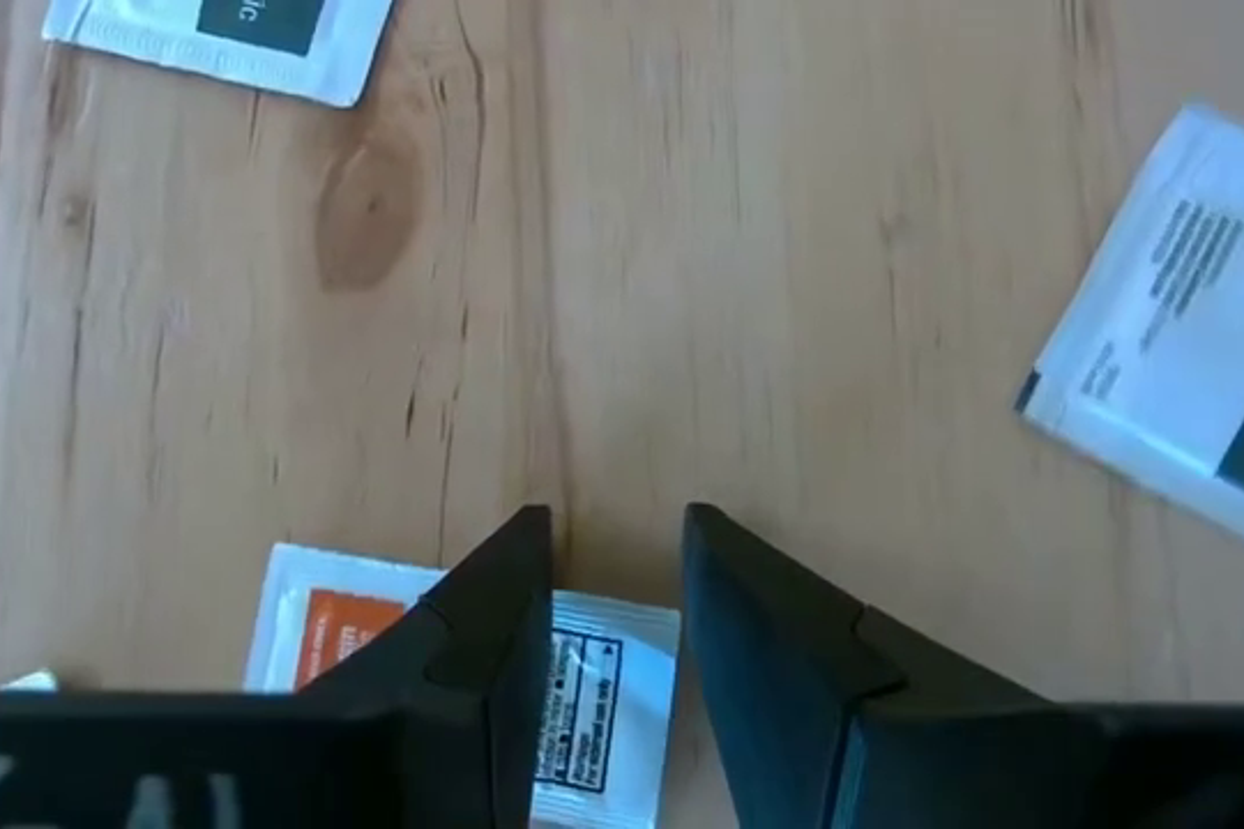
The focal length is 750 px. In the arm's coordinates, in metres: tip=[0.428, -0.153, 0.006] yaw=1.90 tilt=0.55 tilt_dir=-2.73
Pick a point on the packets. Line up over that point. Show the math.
Packets: pixel (1201, 323)
Where the gripper would land: (629, 550)
Gap right in the image ≈ 0.085 m
Gap up in the image ≈ 0.032 m
Image right, in the arm's axes = (cos(yaw), sin(yaw)) = (cos(1.90), sin(1.90)) = (-0.323, 0.946)
Image up, in the arm's axes = (-sin(yaw), cos(yaw)) = (-0.946, -0.323)
Move = gap right · image right + gap up · image up = 0.085 · (-0.323, 0.946) + 0.032 · (-0.946, -0.323) = (-0.058, 0.070) m
New position = tip + move = (0.428, -0.153) + (-0.058, 0.070) = (0.370, -0.083) m
Distance to move = √((-0.058)² + 0.070²) = 0.091 m
Already lined up (within 0.02 m)? 0.091 ≥ 0.02, so no
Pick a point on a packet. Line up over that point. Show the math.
Packet: pixel (579, 689)
Where the gripper would land: (629, 550)
Gap right in the image ≈ -0.007 m
Gap up in the image ≈ -0.020 m
Image right, in the arm's axes = (cos(yaw), sin(yaw)) = (cos(1.90), sin(1.90)) = (-0.323, 0.946)
Image up, in the arm's axes = (-sin(yaw), cos(yaw)) = (-0.946, -0.323)
Move = gap right · image right + gap up · image up = -0.007 · (-0.323, 0.946) + (-0.020) · (-0.946, -0.323) = (0.021, 0.000) m
New position = tip + move = (0.428, -0.153) + (0.021, 0.000) = (0.449, -0.153) m
Distance to move = √(0.021² + 0.000²) = 0.021 m
Already lined up (within 0.02 m)? 0.021 ≥ 0.02, so no
